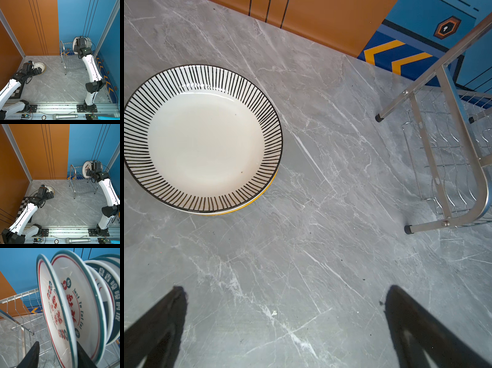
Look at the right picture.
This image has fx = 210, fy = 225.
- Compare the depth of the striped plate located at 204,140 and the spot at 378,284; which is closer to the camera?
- the striped plate located at 204,140
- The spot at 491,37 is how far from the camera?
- approx. 494 millimeters
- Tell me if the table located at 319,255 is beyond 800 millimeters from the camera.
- no
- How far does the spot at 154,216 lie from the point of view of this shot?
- approx. 261 millimeters
